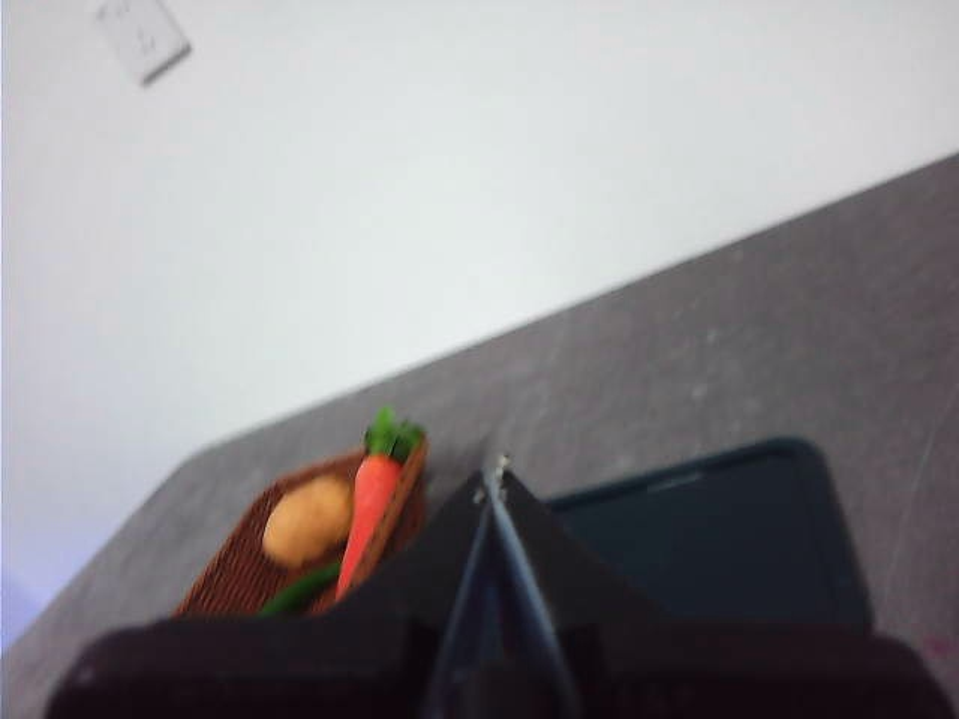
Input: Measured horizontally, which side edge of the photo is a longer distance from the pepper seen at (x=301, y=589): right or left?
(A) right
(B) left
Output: A
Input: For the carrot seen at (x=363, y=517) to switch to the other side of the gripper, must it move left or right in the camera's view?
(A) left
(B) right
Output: B
